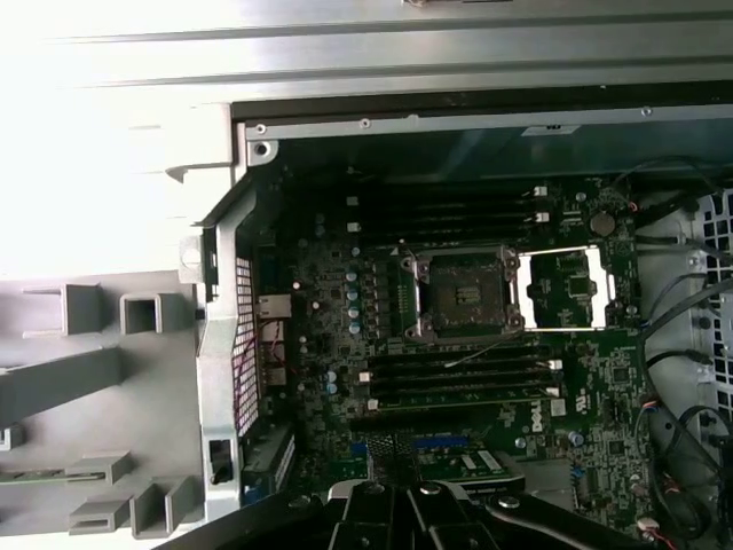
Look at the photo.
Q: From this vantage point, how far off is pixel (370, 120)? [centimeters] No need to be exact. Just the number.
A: 22
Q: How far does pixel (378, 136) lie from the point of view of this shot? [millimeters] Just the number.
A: 224
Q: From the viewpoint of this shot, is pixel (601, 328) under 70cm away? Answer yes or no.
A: yes
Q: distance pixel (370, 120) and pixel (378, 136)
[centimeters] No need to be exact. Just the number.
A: 1
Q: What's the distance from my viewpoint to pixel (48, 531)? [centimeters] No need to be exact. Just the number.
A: 37
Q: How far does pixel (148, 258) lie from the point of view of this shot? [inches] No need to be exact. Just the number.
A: 15
